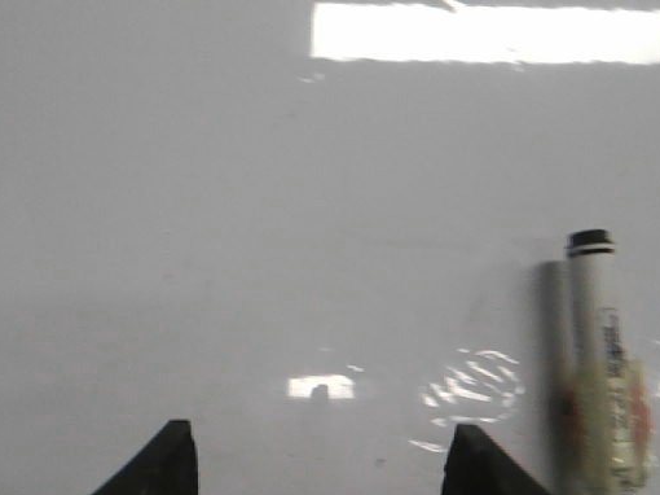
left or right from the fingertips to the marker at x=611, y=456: Right.
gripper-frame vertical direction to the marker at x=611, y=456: Down.
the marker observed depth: 21.2 cm.
